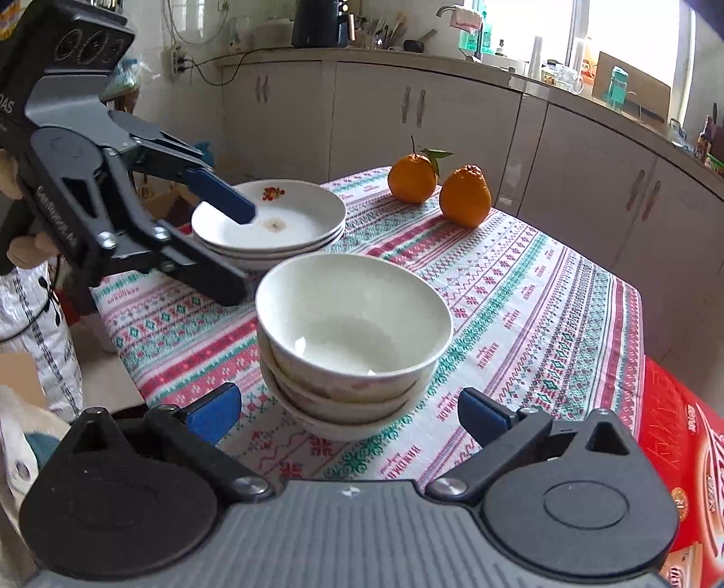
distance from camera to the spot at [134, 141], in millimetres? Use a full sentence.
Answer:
The distance from the camera to the spot at [134, 141] is 147 millimetres.
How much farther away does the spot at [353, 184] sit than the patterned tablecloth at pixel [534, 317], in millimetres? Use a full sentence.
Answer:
The depth of the spot at [353, 184] minus the depth of the patterned tablecloth at pixel [534, 317] comes out to 215 millimetres.
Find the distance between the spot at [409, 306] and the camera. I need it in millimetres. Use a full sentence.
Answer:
From the lens, the spot at [409, 306] is about 208 millimetres away.
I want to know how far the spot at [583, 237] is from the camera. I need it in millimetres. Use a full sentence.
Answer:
The distance between the lens and the spot at [583, 237] is 882 millimetres.
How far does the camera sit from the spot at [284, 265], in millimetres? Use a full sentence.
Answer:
The camera sees the spot at [284, 265] at a depth of 198 millimetres.
